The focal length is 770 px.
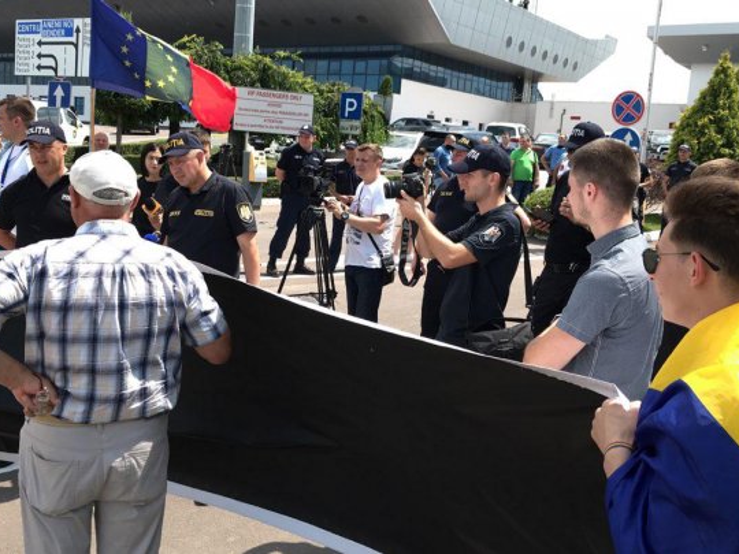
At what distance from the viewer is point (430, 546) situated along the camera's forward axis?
9.07 ft

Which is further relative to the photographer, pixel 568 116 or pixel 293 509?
pixel 568 116

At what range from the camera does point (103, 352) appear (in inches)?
90.8

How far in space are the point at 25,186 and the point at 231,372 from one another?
2.25 meters

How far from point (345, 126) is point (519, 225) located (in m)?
13.9

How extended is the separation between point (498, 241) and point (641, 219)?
3041 mm

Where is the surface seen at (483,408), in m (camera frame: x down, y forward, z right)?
(0.43, 2.55, 0.38)

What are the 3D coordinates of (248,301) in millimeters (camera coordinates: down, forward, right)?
(98, 3028, -480)

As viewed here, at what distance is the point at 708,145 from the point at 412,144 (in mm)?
10616

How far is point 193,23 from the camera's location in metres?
52.2

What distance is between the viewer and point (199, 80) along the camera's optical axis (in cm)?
704

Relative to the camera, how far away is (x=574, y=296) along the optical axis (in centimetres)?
277

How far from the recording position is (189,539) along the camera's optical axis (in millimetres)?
3739

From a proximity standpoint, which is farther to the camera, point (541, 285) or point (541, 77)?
point (541, 77)

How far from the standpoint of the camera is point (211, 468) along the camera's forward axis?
3291 millimetres

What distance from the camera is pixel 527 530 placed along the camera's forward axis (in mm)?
2511

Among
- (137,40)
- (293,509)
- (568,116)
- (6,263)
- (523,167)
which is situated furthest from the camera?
(568,116)

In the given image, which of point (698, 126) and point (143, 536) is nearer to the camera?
point (143, 536)

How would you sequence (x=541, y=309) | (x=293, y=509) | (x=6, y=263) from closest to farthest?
(x=6, y=263)
(x=293, y=509)
(x=541, y=309)

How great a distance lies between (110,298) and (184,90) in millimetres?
4898

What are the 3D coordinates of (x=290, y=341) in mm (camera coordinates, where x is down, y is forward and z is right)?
(249, 2961, -305)

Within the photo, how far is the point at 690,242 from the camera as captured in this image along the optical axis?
1.69 meters

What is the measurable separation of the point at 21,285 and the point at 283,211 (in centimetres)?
827
